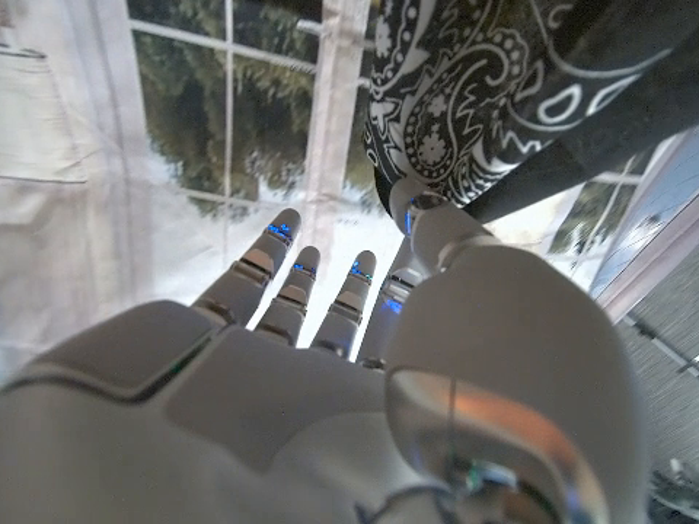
### Checking: how far is the point at column 96, row 44 from my camera right now?
1) 28.1 cm
2) 112.0 cm
3) 56.1 cm
4) 14.1 cm
1) 28.1 cm

### Tell me how far into the scene the point at column 667, row 331 sits, measured from the camera.
1) 144.7 cm
2) 244.8 cm
1) 144.7 cm

### What is the depth value of the point at column 174, row 204?
1) 18.9 cm
2) 35.3 cm
3) 65.7 cm
2) 35.3 cm

### Depth estimate for the point at column 624, row 294, please.
1) 74.5 cm
2) 35.2 cm
1) 74.5 cm

